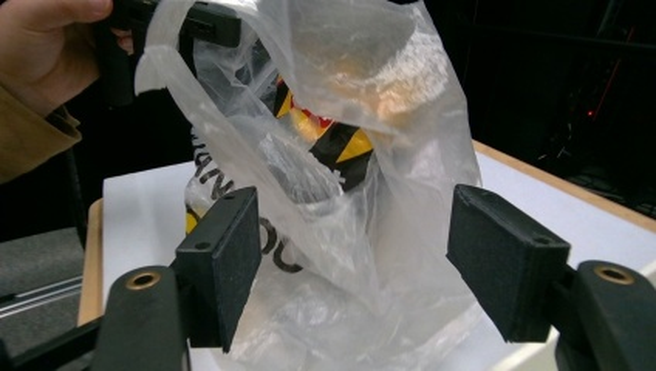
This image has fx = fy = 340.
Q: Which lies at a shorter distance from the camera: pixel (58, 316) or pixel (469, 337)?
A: Pixel (469, 337).
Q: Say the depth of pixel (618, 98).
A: 62.9 in.
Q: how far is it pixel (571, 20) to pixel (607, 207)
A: 44.2 in.
